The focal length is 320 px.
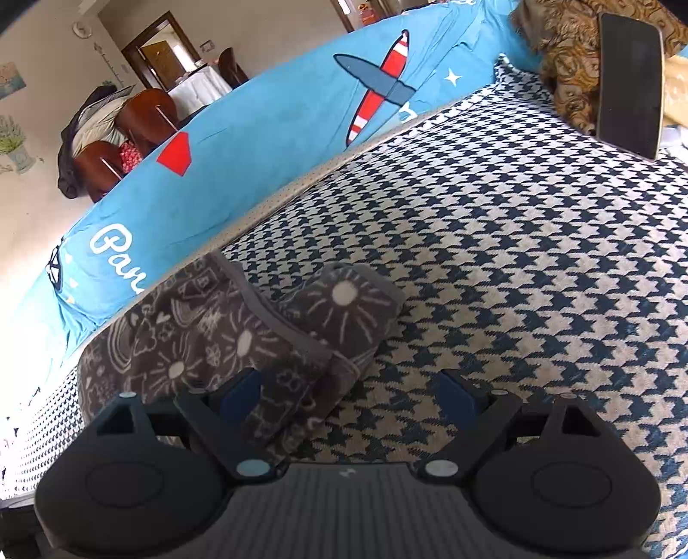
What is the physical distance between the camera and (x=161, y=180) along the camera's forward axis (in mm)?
393

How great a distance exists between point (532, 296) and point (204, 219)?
0.424 metres

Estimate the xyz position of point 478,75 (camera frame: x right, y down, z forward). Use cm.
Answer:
(21.1, -35.6, 38.7)

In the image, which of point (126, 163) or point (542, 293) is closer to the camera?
point (542, 293)

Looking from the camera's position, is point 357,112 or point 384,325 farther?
point 357,112

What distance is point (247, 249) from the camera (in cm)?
38.4

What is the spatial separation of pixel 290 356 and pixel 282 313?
0.127 feet

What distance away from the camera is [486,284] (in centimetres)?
21.1

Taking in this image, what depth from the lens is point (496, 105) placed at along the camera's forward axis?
0.368m

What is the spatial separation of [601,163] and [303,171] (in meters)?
0.374

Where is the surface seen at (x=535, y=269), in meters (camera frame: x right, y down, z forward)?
(0.133, -0.021, 0.198)

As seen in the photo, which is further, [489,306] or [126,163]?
[126,163]

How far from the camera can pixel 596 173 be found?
214 mm

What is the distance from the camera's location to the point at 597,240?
0.597ft

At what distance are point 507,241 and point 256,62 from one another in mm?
4143

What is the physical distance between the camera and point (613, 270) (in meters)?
0.163

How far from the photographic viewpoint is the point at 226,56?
157.5 centimetres
